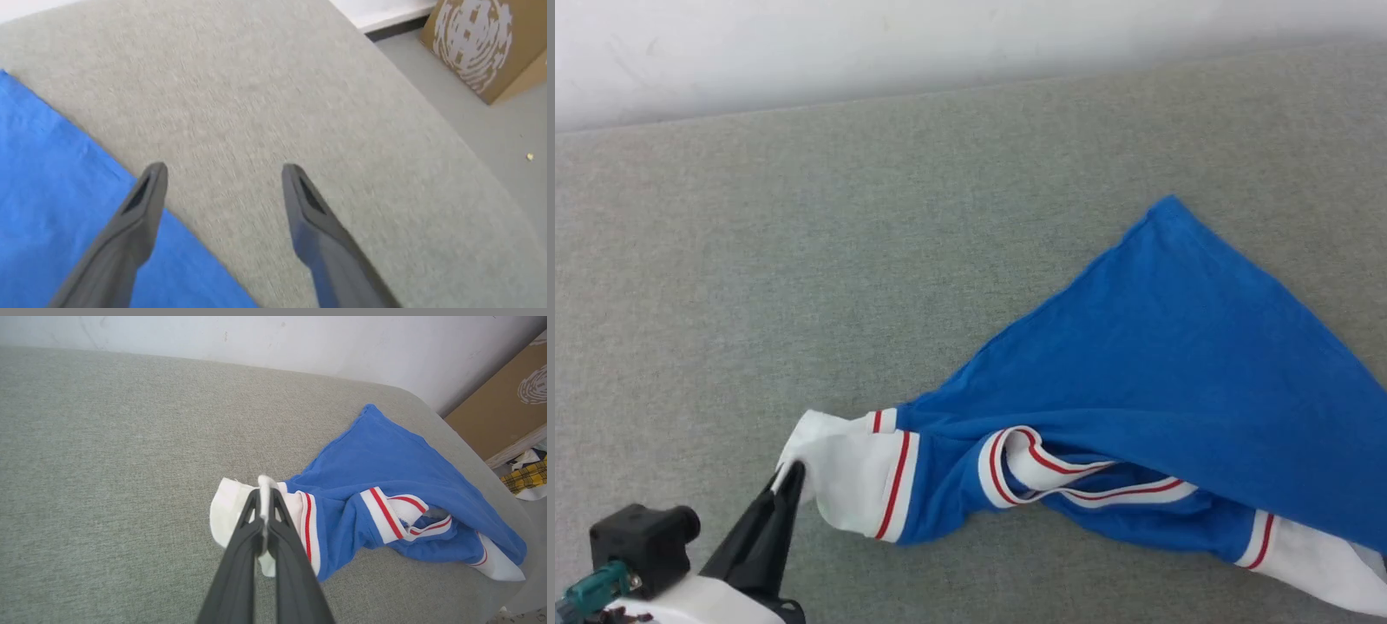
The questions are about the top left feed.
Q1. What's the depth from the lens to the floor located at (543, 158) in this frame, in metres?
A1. About 0.655 m.

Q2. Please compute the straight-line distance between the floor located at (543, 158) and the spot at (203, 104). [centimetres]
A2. ~70.5 cm

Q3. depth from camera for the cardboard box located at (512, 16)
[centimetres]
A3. The cardboard box located at (512, 16) sits about 59.6 cm away.

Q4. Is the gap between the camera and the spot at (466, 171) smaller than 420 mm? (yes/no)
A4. Yes.

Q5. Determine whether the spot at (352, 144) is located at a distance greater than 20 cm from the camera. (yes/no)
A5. Yes.

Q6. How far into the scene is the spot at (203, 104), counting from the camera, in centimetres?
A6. About 24.6 cm from the camera.

